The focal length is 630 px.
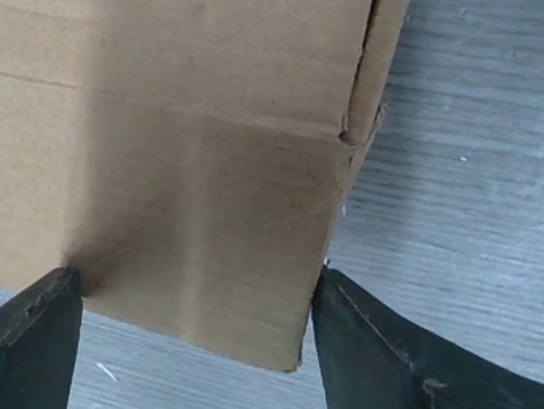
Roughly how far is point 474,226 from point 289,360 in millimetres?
74

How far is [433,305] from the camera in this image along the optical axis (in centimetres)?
19.7

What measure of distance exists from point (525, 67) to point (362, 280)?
0.248 feet

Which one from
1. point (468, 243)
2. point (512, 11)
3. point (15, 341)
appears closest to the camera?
point (15, 341)

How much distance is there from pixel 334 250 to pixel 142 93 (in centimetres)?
9.5

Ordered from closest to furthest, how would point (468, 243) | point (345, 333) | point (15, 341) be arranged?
1. point (15, 341)
2. point (345, 333)
3. point (468, 243)

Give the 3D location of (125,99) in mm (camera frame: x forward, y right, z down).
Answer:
(123, -29, -21)

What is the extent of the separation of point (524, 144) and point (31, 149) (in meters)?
0.129

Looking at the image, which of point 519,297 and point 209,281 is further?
point 519,297

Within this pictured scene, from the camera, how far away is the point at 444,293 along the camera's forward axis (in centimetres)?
19.5

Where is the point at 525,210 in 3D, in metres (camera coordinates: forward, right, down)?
(0.183, 0.070, 0.002)

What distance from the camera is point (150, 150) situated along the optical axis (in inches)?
4.98

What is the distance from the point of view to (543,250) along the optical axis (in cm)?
18.6

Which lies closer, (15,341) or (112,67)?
(15,341)

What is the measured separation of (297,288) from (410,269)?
0.227 feet

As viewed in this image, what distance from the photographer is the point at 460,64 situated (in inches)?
6.90

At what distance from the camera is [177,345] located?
8.66 inches

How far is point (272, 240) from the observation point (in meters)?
0.132

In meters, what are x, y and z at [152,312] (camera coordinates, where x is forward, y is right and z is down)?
(0.143, -0.028, 0.025)

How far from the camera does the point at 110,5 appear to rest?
11.6 cm

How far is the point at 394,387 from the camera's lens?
0.087m

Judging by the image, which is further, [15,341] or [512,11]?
[512,11]

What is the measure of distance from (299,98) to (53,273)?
65 mm
